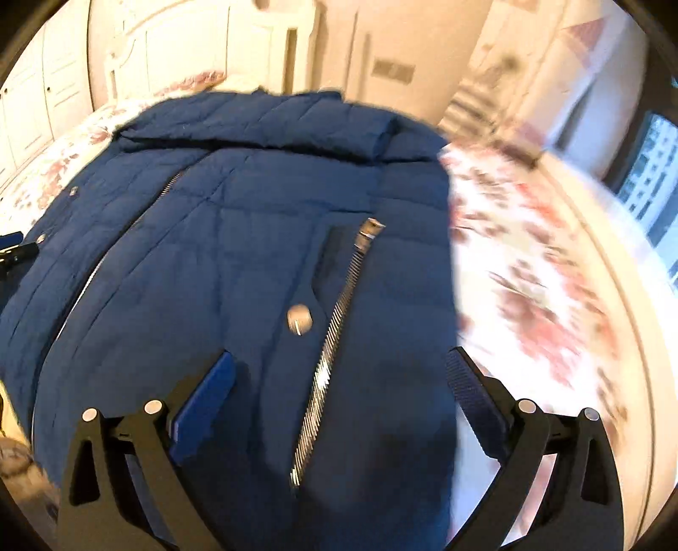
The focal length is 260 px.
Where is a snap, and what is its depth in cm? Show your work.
Pixel: (299, 320)
Edges: (294, 305), (303, 334)
Size in the image = √((303 - 294)² + (334 - 305)²) = 30 px
Physical size ≈ 1.7 cm
Depth = focal length · physical size / size in the image = 260 · 1.7 / 30 = 14.7 cm
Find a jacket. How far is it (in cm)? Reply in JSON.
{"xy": [220, 237], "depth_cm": 16.2}
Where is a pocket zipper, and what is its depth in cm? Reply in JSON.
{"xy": [335, 330], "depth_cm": 13.5}
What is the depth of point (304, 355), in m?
0.125
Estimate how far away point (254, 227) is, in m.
0.171
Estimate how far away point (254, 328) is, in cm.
13.0
